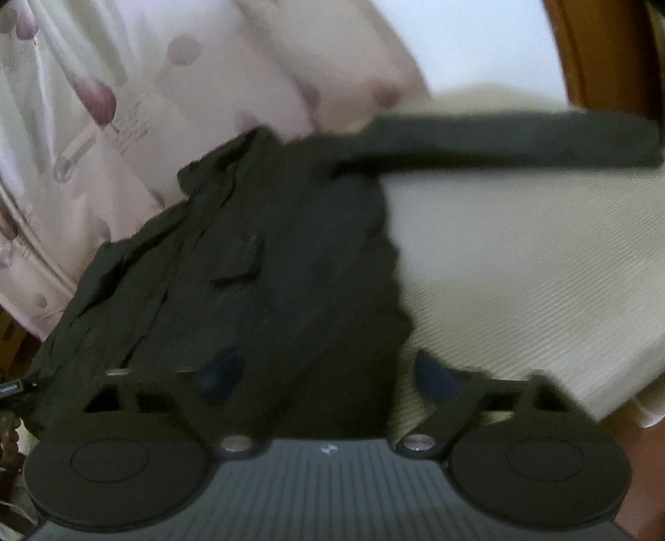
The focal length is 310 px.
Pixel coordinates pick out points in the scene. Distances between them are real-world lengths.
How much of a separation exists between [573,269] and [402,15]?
24.26 inches

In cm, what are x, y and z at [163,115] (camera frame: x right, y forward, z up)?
(-36.6, 56.0, 36.3)

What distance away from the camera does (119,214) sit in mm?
722

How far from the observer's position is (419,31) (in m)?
0.491

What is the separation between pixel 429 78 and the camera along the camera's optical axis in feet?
1.845

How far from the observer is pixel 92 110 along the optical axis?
469 millimetres

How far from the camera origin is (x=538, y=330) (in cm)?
16.8

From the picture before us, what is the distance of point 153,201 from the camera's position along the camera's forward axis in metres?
0.714

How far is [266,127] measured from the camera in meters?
0.611

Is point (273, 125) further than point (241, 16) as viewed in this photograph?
Yes

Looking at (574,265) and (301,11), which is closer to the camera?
(574,265)

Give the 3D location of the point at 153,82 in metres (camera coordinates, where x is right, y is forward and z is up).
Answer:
(-0.380, 0.504, 0.427)

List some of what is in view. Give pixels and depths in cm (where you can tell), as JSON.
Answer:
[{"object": "garment", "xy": [270, 258]}, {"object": "white wall", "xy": [477, 42], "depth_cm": 49.9}]

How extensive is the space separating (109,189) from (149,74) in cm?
33.9

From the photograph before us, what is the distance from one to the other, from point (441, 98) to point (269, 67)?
0.363 metres

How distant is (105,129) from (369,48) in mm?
598

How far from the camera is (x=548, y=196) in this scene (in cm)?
24.1

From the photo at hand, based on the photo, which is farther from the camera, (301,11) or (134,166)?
(134,166)
